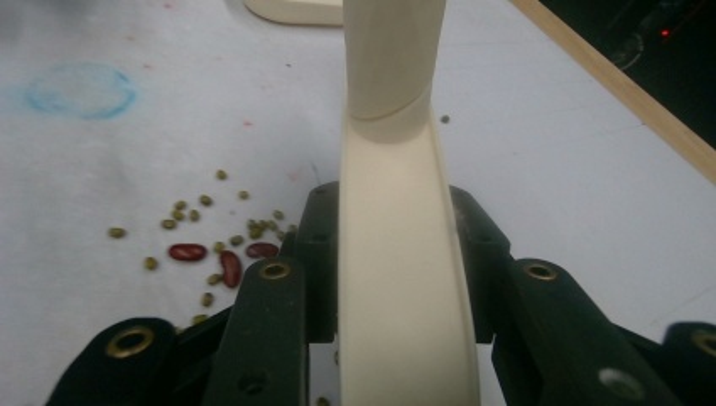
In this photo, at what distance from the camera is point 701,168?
0.316 meters

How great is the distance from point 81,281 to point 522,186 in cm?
22.8

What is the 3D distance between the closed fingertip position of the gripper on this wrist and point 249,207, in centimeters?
8.6

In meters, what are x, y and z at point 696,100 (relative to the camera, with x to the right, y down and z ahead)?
(1.263, -0.380, 1.359)

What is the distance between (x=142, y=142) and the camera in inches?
7.18

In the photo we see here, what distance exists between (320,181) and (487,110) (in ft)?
0.477

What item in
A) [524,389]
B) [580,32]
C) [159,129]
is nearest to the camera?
[524,389]

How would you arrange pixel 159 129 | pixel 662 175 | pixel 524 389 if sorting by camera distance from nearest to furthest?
1. pixel 524 389
2. pixel 159 129
3. pixel 662 175

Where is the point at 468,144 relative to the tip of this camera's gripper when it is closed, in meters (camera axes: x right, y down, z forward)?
(0.063, -0.044, 0.126)

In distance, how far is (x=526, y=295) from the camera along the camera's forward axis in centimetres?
6.4

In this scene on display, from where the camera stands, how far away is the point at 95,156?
0.172 m

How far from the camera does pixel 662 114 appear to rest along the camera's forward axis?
0.360 meters

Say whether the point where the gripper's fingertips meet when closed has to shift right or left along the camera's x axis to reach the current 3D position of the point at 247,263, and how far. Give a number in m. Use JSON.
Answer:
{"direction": "left", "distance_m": 0.056}

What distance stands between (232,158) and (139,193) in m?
0.046

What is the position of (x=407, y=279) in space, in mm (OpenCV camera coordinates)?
(10, 16, 75)

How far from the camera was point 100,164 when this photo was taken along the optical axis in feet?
0.558

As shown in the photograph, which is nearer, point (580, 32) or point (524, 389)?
point (524, 389)

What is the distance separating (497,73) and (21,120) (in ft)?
1.013

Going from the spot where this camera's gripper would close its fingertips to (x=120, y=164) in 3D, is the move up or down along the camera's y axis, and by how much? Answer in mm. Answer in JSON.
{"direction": "up", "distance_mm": 24}

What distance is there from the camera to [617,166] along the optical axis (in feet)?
0.855

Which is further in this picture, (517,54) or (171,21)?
(517,54)

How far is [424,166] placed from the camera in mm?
95

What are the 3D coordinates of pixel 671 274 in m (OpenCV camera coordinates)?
(0.181, 0.042, 0.210)

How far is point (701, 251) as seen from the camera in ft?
0.749

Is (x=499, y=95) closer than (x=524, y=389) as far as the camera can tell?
No

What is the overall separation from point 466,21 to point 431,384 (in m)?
0.356
